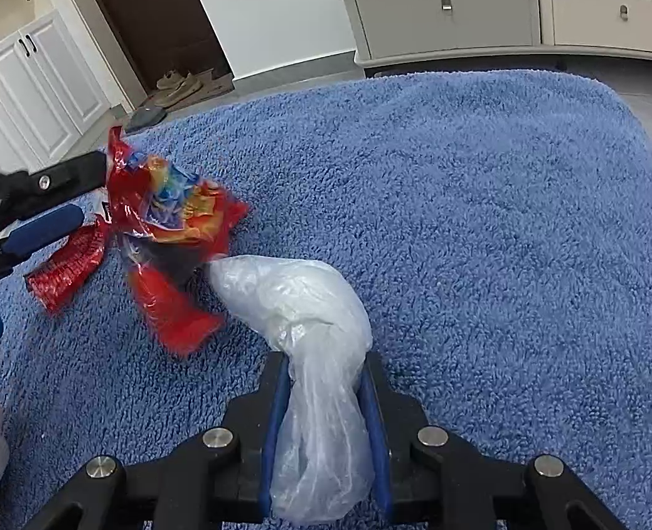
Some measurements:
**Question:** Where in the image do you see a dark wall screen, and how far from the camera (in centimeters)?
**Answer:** I don't see a dark wall screen.

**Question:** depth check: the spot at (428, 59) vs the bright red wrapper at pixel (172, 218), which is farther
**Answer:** The spot at (428, 59)

